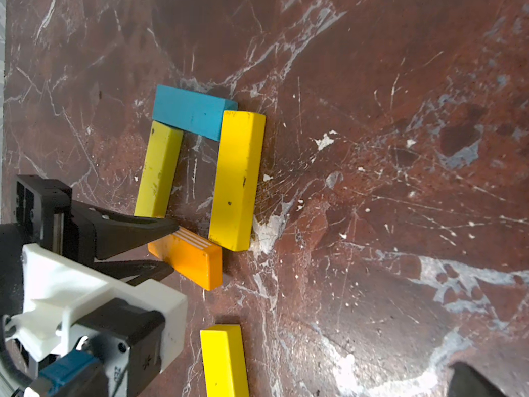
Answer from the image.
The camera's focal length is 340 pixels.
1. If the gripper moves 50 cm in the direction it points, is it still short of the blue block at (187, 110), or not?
No
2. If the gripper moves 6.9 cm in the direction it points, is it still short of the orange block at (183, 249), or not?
Yes
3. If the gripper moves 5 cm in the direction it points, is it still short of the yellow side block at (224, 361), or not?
Yes
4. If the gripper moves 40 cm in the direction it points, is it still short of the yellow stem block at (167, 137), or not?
No
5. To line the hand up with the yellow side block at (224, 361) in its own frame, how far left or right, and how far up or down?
3.8 cm to the left, then 12.6 cm down
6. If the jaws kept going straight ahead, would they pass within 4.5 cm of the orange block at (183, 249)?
No
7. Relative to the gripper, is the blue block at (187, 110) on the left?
Yes
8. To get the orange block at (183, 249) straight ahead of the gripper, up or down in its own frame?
Down
